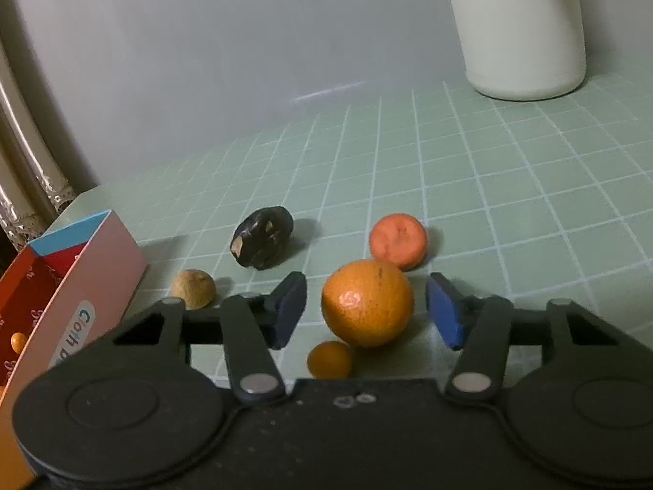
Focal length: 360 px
(1) Claim one: the orange fruit at column 366, row 297 sits left of the dark fruit at column 261, row 238. Claim two: the orange fruit at column 366, row 297 sits right of the dark fruit at column 261, row 238. Which claim is true, the second claim or the first claim?
Solution: the second claim
(2) If you traced a finger across the picture starting from its left side, would it hit the tan round fruit at column 194, row 286 after the orange fruit at column 366, row 297?
Solution: no
(3) Because of the box at column 67, row 288, which side of the frame is the safe lane, right or left?
Solution: right
